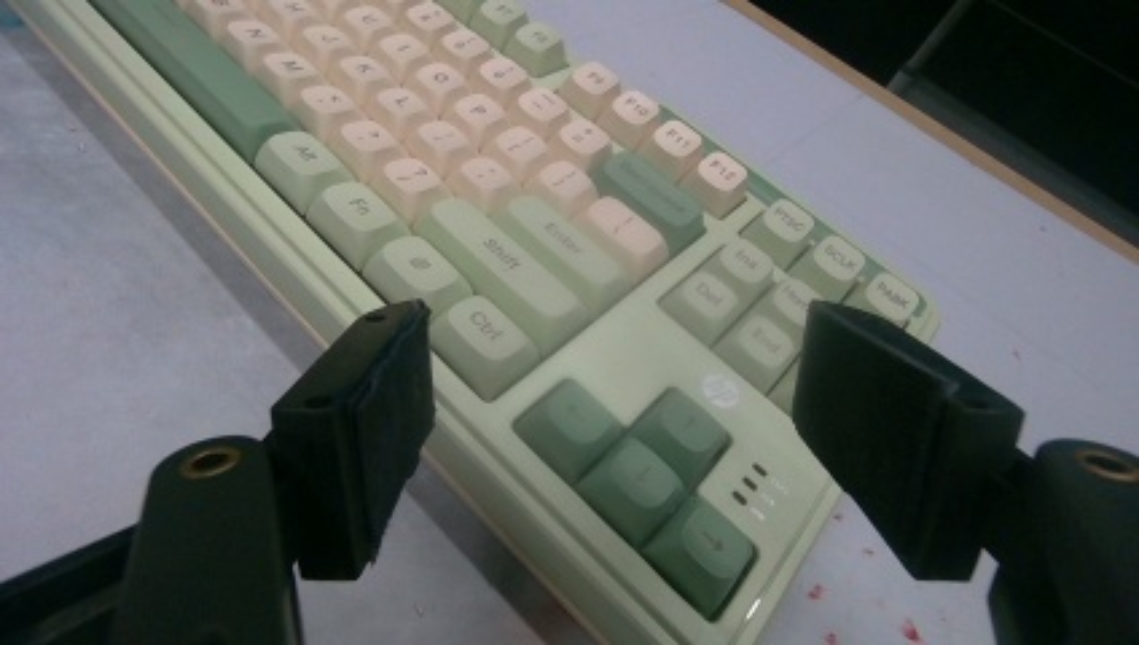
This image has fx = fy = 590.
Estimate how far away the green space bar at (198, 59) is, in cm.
17.6
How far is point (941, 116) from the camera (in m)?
1.404
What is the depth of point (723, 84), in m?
0.326
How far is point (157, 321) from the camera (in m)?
0.144
